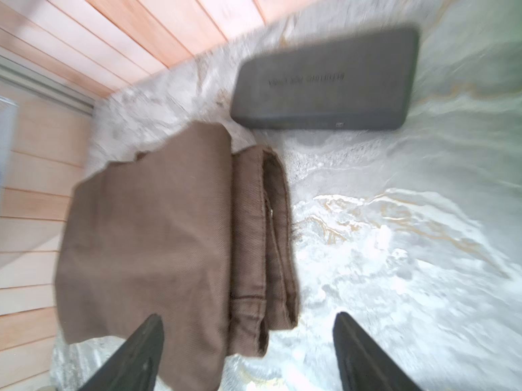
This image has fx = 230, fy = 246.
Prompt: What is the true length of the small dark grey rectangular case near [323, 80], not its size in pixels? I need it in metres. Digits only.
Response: 0.159

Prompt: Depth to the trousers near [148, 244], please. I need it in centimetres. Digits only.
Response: 24.8

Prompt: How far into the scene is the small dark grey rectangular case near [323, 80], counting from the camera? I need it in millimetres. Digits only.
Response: 189

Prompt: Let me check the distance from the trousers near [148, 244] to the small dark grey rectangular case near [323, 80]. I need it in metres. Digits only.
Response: 0.229

